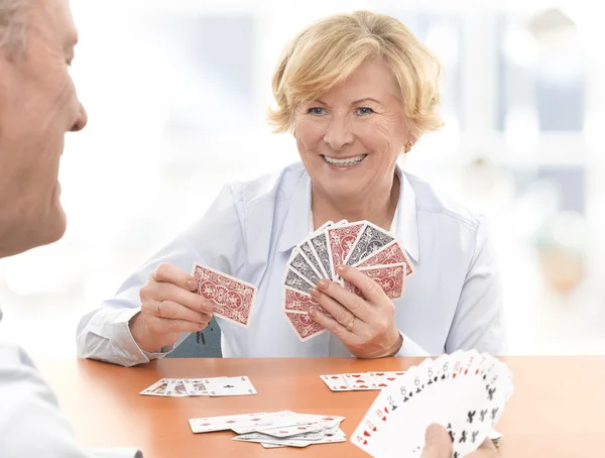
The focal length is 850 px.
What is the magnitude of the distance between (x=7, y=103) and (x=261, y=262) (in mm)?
1707

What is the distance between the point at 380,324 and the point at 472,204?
13.1 ft

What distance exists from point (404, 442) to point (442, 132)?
15.6 feet

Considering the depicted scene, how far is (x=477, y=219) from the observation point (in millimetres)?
2824

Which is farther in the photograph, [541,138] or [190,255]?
[541,138]

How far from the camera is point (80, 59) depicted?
5.96 m

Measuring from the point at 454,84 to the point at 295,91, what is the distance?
3.70 m

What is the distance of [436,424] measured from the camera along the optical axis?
144 cm

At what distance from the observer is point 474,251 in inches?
108

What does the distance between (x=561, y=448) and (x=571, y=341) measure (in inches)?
185

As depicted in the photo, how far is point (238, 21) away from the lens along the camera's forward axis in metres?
6.11

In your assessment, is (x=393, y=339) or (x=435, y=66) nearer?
(x=393, y=339)

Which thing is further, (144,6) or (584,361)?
(144,6)

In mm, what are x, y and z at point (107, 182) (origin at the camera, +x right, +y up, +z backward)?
(-1388, 333, -6059)

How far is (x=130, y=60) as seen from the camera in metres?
6.02

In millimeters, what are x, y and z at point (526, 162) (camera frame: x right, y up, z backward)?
(1613, 475, -6125)

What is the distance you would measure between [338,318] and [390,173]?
0.66 meters

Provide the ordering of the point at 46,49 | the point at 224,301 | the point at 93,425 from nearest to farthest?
the point at 46,49 < the point at 93,425 < the point at 224,301

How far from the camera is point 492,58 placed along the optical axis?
20.0 feet

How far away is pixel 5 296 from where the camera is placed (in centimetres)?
608

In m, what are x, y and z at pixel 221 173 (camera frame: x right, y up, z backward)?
(-0.58, 0.40, -6.09)

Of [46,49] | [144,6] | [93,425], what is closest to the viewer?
[46,49]

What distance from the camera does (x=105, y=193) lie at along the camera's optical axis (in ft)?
19.9
